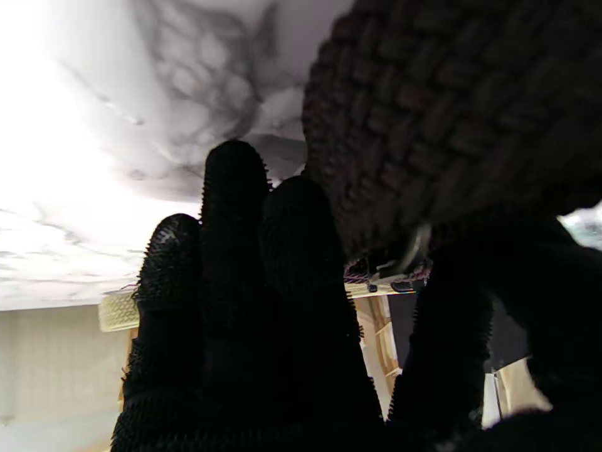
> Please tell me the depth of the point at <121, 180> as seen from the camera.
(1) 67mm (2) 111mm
(2) 111mm
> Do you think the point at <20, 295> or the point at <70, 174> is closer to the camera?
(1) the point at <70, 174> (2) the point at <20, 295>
(1) the point at <70, 174>
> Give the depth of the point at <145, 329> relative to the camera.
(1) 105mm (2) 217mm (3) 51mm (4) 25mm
(1) 105mm
